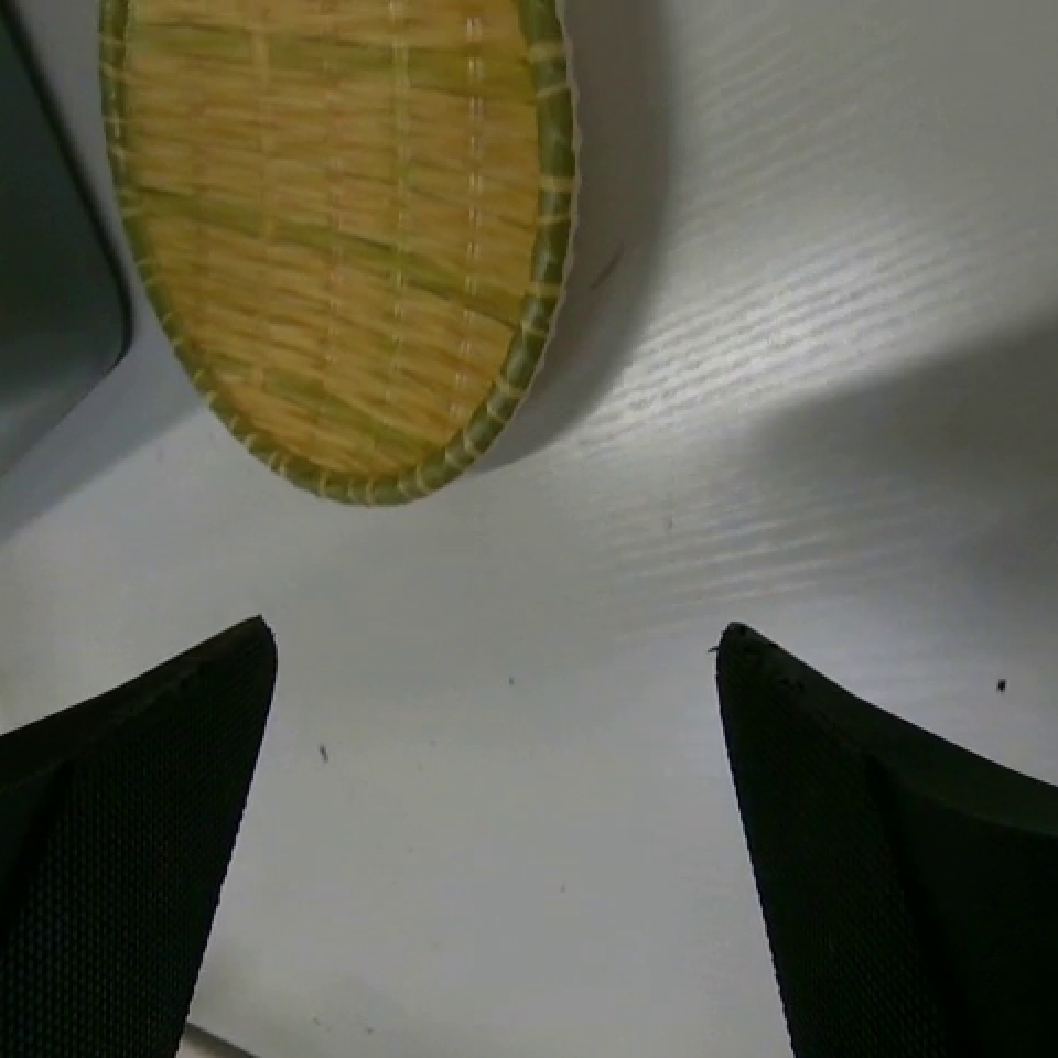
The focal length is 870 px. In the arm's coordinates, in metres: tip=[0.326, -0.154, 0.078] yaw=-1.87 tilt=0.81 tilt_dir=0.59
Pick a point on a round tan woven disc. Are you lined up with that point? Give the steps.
Round tan woven disc: pixel (344, 221)
Where the gripper would land if lowered vertically: (695, 517)
Offset right in the image ≈ -0.107 m
Offset up in the image ≈ 0.060 m
Image right, in the arm's axes = (cos(yaw), sin(yaw)) = (cos(-1.87), sin(-1.87)) = (-0.295, -0.956)
Image up, in the arm's axes = (-sin(yaw), cos(yaw)) = (0.956, -0.295)
Move = offset right × image right + offset up × image up = -0.107 × (-0.295, -0.956) + 0.060 × (0.956, -0.295) = (0.089, 0.085) m
New position = tip + move = (0.326, -0.154) + (0.089, 0.085) = (0.415, -0.069) m
Distance to move = √(0.089² + 0.085²) = 0.123 m
Lined up (within 0.02 m)? 0.123 ≥ 0.02, so no
